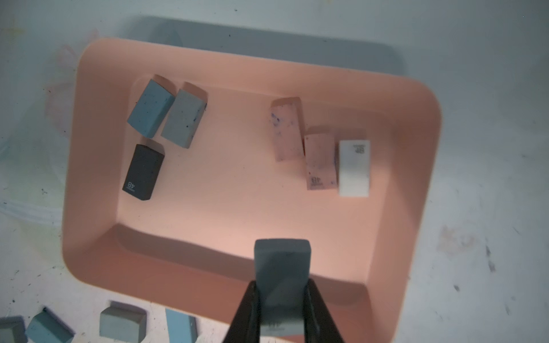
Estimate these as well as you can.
Tell me how long the blue eraser seen at 155,101 is, end to end. Give it in inches. Format: JSON
Answer:
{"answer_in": 1.8}
Estimate the blue eraser seen at 155,101's real width, not how big it looks in the image. Give it in inches. Format: JSON
Answer:
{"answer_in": 1.1}
How much is the width of the grey eraser seen at 187,109? Give it in inches. Format: JSON
Answer:
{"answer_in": 1.1}
open gripper how much for the black eraser seen at 147,159? Give it in inches. Format: JSON
Answer:
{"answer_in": 1.1}
What is the true length of the black eraser seen at 147,159, not its size in pixels? Give it in inches. Format: JSON
Answer:
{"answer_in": 1.8}
Longest visible extent of the grey eraser seen at 187,109? Give it in inches. Format: JSON
Answer:
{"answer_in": 1.8}
Would you mind estimating how wide the pink eraser seen at 319,142 is? Give it in inches. Format: JSON
Answer:
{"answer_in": 1.0}
how far away is the black eraser seen at 147,159 from the camera in this shot
Give it in inches. Format: JSON
Answer:
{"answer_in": 7.2}
